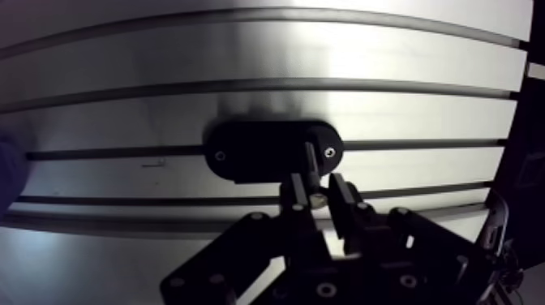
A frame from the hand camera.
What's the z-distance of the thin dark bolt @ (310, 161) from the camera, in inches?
~7.4 in
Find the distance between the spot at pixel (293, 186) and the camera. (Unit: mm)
~160 mm
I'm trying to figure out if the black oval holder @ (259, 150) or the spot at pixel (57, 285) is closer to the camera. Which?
the black oval holder @ (259, 150)
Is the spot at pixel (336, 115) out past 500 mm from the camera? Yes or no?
no
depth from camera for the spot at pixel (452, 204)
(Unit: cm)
~27.7 cm
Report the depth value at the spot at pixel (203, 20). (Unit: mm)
~196 mm
